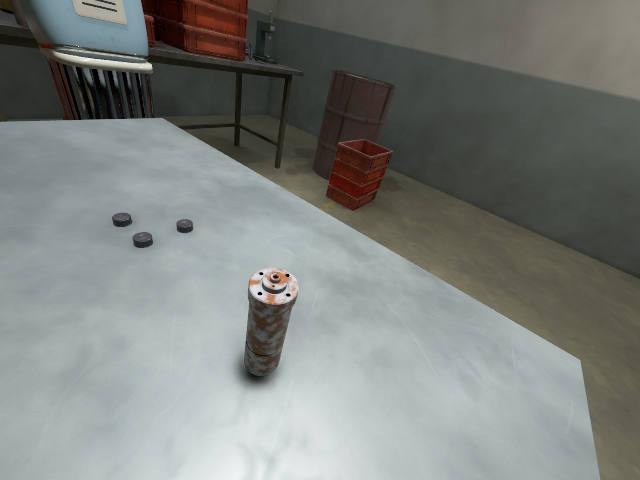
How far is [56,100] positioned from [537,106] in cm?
418.4

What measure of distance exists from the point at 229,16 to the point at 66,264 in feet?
5.95

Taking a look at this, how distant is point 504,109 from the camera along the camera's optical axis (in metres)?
2.44

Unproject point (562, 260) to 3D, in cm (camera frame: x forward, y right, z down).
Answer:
(226.1, 208.0, 17.6)

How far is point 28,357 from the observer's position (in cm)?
19.0

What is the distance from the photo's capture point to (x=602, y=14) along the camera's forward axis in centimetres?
192.2

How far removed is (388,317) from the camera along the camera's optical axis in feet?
0.97

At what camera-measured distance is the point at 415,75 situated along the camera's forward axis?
2.76 m

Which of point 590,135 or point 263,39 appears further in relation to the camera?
point 590,135

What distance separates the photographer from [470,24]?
7.764ft

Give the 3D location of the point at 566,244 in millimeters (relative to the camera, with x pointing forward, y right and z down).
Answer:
(2516, 2352, 43)

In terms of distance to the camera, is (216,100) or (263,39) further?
(216,100)

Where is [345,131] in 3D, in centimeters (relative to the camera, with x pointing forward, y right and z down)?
(228.9, 22.1, -94.2)

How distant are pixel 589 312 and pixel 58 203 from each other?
2569mm

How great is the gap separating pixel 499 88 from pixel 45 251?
3.19 meters

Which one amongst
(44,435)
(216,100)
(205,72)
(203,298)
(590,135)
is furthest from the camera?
(216,100)

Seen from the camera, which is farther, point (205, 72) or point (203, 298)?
point (205, 72)

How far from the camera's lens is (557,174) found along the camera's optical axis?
7.798ft

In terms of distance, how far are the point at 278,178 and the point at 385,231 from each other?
1051mm

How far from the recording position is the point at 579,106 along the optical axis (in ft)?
7.05

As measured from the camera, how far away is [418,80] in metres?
2.76

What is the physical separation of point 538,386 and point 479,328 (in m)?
0.07

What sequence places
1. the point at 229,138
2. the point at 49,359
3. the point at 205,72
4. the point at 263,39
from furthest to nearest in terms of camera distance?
the point at 205,72, the point at 229,138, the point at 263,39, the point at 49,359
